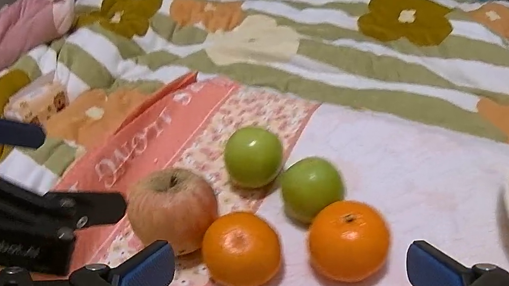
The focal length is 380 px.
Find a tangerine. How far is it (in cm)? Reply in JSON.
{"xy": [348, 235], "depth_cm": 25.2}
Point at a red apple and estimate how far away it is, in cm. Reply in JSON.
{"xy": [173, 205], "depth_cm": 26.4}
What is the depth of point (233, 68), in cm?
87.2
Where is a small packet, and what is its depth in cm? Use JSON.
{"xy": [43, 98], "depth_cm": 72.0}
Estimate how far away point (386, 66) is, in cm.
80.8
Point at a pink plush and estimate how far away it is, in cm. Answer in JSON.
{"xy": [38, 18], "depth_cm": 81.8}
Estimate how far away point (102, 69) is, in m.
0.878
